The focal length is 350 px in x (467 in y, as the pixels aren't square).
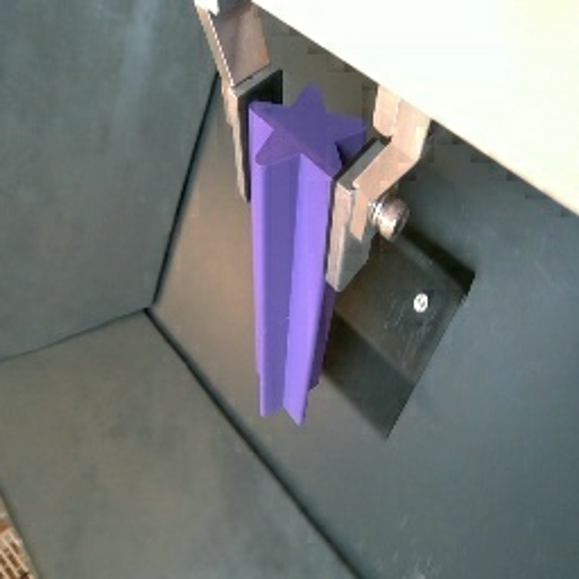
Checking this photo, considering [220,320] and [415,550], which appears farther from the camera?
[220,320]

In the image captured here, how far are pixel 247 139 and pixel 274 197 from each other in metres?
0.023

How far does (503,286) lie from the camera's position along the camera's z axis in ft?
0.796

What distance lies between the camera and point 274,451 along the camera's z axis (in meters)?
0.362

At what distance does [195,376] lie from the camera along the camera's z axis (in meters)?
0.408

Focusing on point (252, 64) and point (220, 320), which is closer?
point (252, 64)

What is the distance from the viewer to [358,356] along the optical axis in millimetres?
285

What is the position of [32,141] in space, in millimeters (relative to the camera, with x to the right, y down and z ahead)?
(-246, -109, 344)

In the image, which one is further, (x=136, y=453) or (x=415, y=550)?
(x=136, y=453)

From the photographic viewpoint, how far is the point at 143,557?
33.6 cm

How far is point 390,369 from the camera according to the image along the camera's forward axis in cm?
28.1

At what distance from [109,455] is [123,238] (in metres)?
0.178

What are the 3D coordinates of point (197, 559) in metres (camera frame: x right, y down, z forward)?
(-0.081, 0.193, 0.332)

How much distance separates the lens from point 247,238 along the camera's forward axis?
351mm

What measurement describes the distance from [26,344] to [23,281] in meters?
0.068

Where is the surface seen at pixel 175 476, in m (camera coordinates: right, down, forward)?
(-0.111, 0.145, 0.362)

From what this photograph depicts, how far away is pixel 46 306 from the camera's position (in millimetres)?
412

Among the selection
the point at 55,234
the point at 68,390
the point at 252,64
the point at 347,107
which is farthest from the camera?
the point at 68,390

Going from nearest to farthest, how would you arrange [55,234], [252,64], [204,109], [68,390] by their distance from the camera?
[252,64]
[204,109]
[55,234]
[68,390]

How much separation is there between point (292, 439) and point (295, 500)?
0.152 ft

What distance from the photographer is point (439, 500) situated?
28.0 centimetres

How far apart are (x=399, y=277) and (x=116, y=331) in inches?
13.36

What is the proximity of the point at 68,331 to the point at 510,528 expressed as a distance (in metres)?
0.471
